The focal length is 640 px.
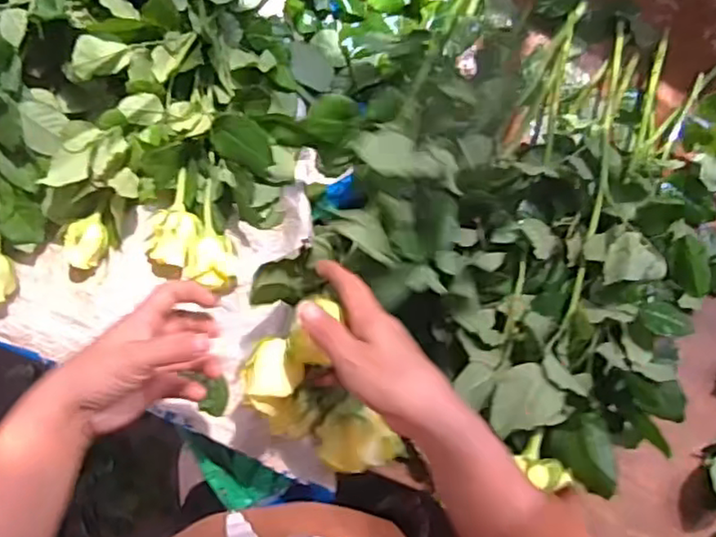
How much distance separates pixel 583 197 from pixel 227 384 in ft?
1.146

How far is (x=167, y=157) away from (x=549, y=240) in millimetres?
331

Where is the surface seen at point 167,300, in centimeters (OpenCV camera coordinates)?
(-13.3, 2.3, 44.2)

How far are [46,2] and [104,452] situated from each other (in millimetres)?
994

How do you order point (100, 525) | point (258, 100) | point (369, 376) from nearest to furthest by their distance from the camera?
point (369, 376) → point (258, 100) → point (100, 525)

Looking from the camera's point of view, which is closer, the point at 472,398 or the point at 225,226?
the point at 472,398

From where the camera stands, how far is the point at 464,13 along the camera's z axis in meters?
0.626

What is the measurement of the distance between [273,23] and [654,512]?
1.820ft

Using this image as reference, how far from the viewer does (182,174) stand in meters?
0.549

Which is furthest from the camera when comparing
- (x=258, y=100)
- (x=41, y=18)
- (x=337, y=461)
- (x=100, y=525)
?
(x=100, y=525)

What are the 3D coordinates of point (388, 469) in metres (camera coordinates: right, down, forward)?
(0.025, 0.169, 0.532)

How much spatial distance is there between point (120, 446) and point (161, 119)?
0.945 metres

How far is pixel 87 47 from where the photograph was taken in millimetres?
492

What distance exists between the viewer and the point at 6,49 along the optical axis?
49.7 centimetres

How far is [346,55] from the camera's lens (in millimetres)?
612

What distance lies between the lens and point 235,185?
55.3cm

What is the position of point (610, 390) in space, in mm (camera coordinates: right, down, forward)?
(207, 101, 535)

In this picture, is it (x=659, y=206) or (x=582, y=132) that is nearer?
(x=659, y=206)

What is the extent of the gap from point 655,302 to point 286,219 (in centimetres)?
32.4

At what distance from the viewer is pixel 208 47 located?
0.561 m

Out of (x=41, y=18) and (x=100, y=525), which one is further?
(x=100, y=525)

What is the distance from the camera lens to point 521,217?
0.570 metres

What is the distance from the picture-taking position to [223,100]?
1.865ft
